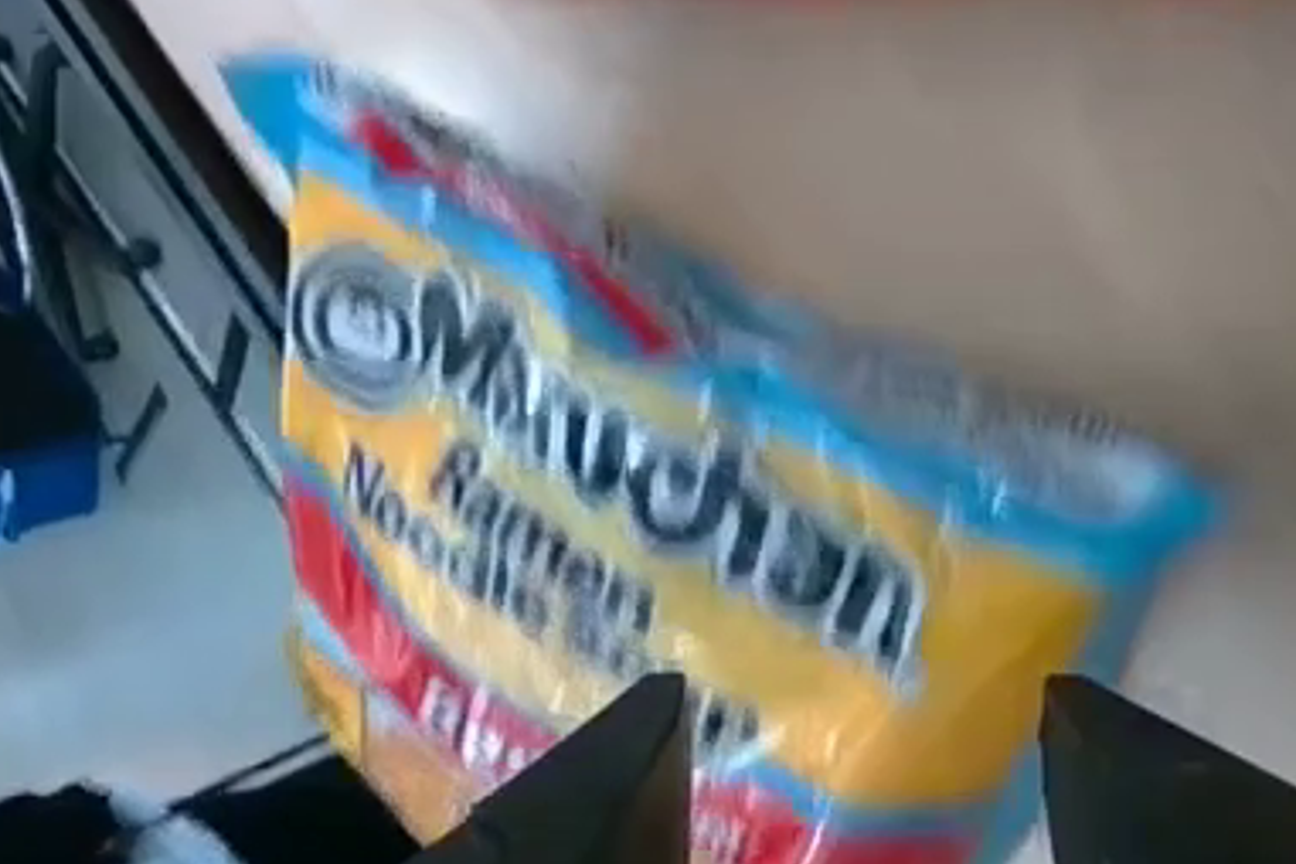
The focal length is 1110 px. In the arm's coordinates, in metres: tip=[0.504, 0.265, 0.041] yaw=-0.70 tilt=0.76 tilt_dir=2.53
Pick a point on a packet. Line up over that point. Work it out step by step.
Packet: at (630, 481)
Spot straight below the gripper: (928, 707)
Error right in the image ~ -0.035 m
Error up in the image ~ 0.018 m
Image right, in the arm's axes = (cos(yaw), sin(yaw)) = (cos(-0.70), sin(-0.70)) = (0.765, -0.644)
Image up, in the arm's axes = (-sin(yaw), cos(yaw)) = (0.644, 0.765)
Move = error right * image right + error up * image up = -0.035 * (0.765, -0.644) + 0.018 * (0.644, 0.765) = (-0.015, 0.036) m
New position = tip + move = (0.504, 0.265) + (-0.015, 0.036) = (0.489, 0.301) m
Length of the move = sqrt((-0.015)**2 + 0.036**2) = 0.039 m
Already lined up (within 0.02 m)? 0.039 >= 0.02, so no
